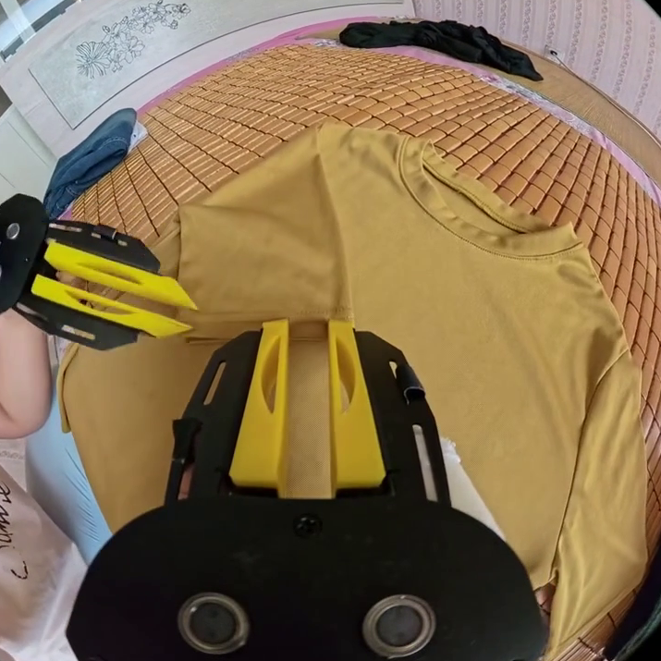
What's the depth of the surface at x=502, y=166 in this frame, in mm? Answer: I'd say 248 mm.
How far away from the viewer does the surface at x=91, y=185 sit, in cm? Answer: Around 37 cm.
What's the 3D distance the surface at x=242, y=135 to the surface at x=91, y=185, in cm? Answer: About 41 cm.
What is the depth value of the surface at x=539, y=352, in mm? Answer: The camera is 176 mm from the surface at x=539, y=352.
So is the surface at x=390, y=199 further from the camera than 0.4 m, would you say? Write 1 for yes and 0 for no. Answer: 0
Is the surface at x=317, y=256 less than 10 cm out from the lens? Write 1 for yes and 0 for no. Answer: 0
